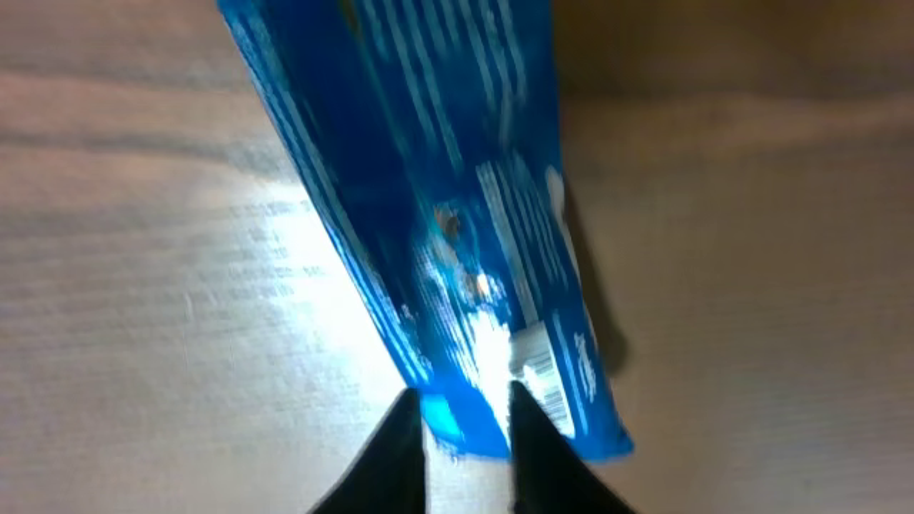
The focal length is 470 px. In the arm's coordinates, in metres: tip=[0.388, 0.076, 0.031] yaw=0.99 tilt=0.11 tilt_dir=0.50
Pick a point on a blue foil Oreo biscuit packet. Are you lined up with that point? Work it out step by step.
Blue foil Oreo biscuit packet: pixel (404, 83)
Where the gripper would land: (446, 373)
Offset right in the image: about -0.007 m
Offset up in the image: about 0.064 m
Image right, in the arm's axes = (cos(yaw), sin(yaw)) = (cos(0.99), sin(0.99)) = (0.549, 0.836)
Image up, in the arm's axes = (-sin(yaw), cos(yaw)) = (-0.836, 0.549)
Move = offset right * image right + offset up * image up = -0.007 * (0.549, 0.836) + 0.064 * (-0.836, 0.549) = (-0.057, 0.029) m
Target = tip + move = (0.388, 0.076) + (-0.057, 0.029) = (0.331, 0.105) m
Length of the move = sqrt((-0.057)^2 + 0.029^2) = 0.064 m
Lined up (within 0.02 m)? 0.064 >= 0.02, so no
